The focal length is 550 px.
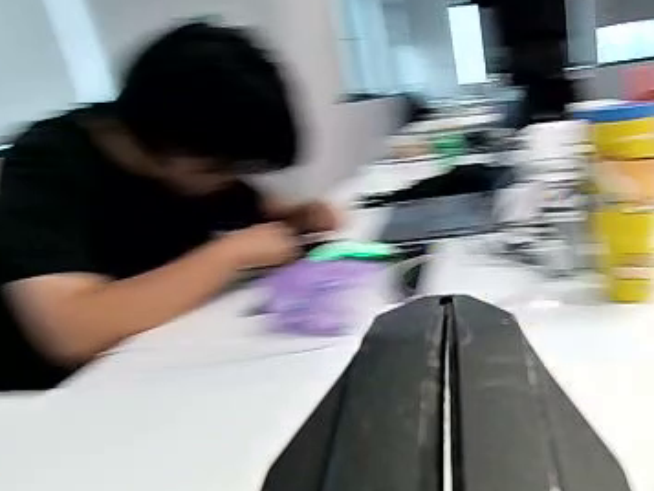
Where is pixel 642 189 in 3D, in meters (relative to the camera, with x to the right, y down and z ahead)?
(0.315, -0.058, 0.514)

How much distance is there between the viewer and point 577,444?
0.057 meters

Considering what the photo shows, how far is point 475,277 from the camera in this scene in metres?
0.731

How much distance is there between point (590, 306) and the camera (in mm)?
564

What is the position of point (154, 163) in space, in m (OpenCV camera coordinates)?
(-0.248, -0.119, 0.903)

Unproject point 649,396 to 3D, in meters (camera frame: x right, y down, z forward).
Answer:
(0.248, 0.117, 0.388)

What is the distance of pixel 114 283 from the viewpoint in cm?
76.3

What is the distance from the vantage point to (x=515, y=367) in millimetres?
66

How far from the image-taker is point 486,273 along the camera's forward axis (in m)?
0.732

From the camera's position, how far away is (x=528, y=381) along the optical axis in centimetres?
6.4

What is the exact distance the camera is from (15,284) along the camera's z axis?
752mm

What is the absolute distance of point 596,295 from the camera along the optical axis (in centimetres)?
58.8
